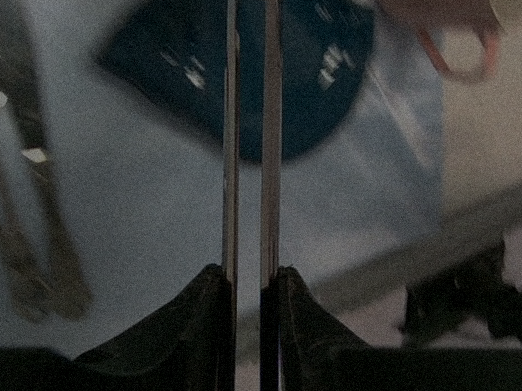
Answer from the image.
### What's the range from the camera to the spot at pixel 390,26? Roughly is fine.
I'd estimate 40 centimetres.

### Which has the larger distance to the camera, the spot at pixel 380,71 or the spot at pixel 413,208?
Farther: the spot at pixel 413,208

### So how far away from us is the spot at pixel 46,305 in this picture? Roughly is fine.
Depth: 29 centimetres.

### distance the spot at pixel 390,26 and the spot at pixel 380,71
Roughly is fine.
Approximately 4 centimetres.

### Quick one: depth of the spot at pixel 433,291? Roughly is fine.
I'd estimate 54 centimetres.

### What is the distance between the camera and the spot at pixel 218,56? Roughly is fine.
It's roughly 29 centimetres from the lens.

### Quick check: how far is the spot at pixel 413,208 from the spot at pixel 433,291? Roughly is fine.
Somewhere around 14 centimetres.

